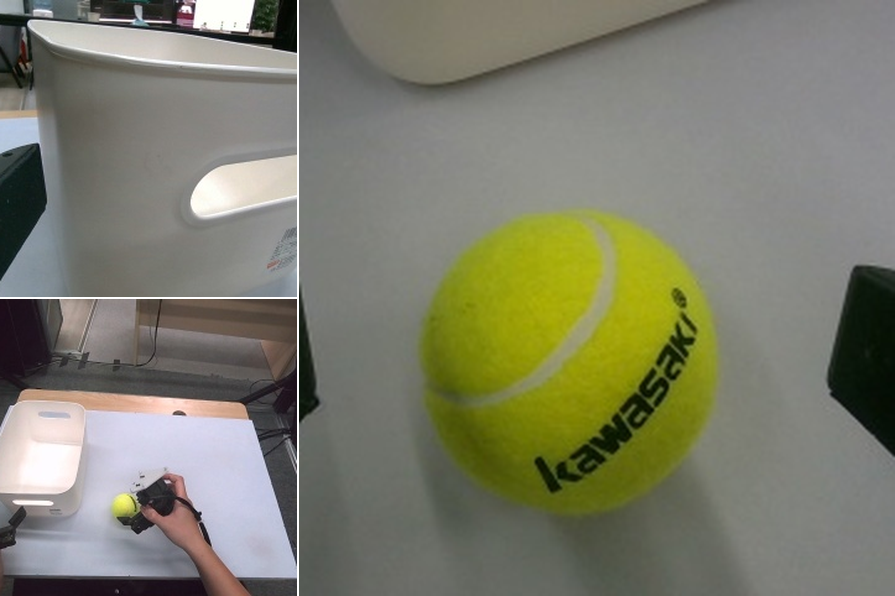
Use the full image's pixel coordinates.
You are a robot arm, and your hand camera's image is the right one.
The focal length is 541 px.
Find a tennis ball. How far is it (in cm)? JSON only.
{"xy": [571, 361], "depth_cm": 9.4}
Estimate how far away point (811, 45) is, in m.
0.207
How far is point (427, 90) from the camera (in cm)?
20.0
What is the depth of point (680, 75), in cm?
20.1
